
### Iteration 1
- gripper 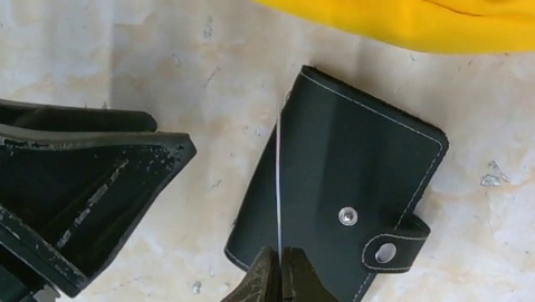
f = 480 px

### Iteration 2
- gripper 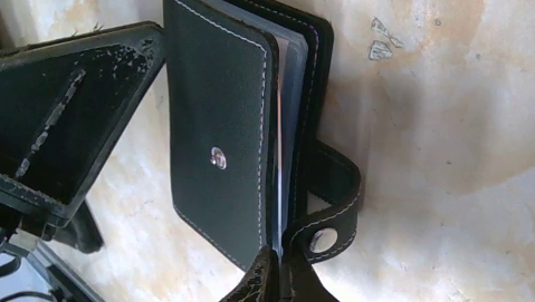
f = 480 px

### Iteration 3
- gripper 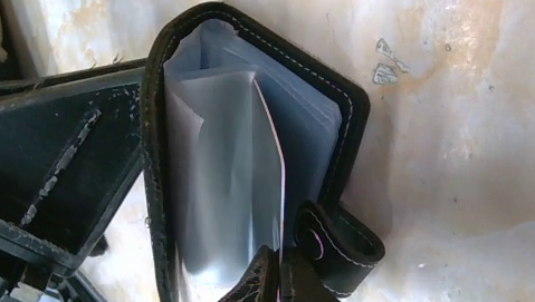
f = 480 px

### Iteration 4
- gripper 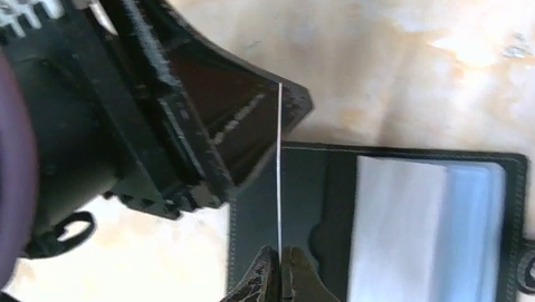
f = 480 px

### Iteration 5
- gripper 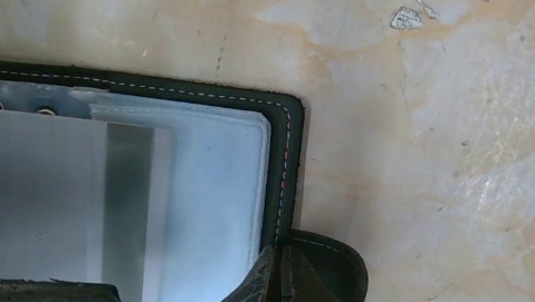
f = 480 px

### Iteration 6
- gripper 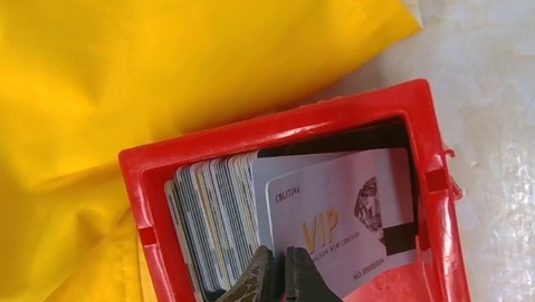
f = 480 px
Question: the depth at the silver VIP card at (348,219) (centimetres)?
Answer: ~17.0 cm

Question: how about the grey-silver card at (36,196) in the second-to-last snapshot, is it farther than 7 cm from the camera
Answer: Yes

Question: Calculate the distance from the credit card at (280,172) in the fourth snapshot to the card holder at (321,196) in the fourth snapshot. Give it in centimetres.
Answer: ~2.7 cm

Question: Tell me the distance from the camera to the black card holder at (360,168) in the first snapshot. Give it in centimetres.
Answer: ~21.6 cm

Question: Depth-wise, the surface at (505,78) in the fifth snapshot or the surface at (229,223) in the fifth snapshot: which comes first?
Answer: The surface at (505,78) in the fifth snapshot

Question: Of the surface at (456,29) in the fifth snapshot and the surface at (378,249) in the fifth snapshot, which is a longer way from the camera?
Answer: The surface at (378,249) in the fifth snapshot

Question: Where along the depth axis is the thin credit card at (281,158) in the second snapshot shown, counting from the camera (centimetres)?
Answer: ~15.4 cm

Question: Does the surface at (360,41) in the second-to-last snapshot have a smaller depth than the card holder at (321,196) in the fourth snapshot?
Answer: Yes

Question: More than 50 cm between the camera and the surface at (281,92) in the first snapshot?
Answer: No

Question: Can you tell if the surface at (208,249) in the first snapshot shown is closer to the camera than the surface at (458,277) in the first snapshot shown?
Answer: No

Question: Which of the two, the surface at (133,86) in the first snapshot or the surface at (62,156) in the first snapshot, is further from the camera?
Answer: The surface at (133,86) in the first snapshot

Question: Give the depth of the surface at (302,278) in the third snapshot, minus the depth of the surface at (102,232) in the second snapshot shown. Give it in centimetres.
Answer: -29.0 cm

